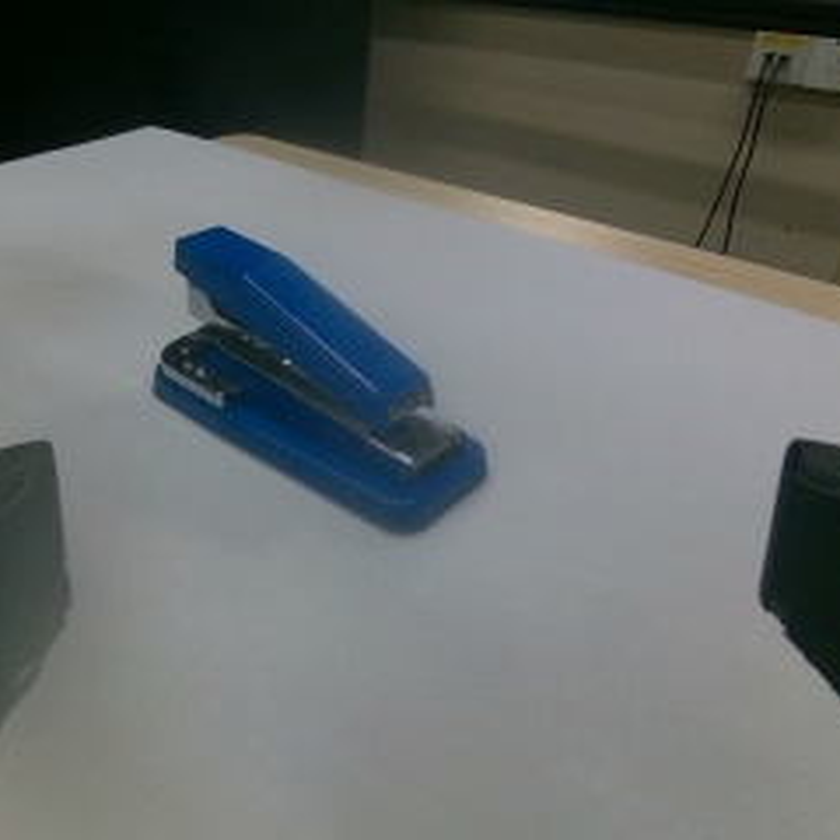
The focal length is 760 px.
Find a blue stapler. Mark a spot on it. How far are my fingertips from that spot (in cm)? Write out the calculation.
Where the fingertips would meet: pixel (405, 463), depth ≈ 11.2 cm
Blue stapler: pixel (288, 376), depth ≈ 26.9 cm
Forward = object depth − fingertip depth = 26.9 − 11.2 = 15.7 cm
Right of the fingertips ≈ -2.9 cm
Down from the fingertips ≈ -2.2 cm
Distance = √(forward² + right² + down²) = √(15.7² + (-2.9)² + (-2.2)²) = 16.1 cm
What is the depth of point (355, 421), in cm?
25.1
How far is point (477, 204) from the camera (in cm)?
55.5
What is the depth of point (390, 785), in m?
0.17
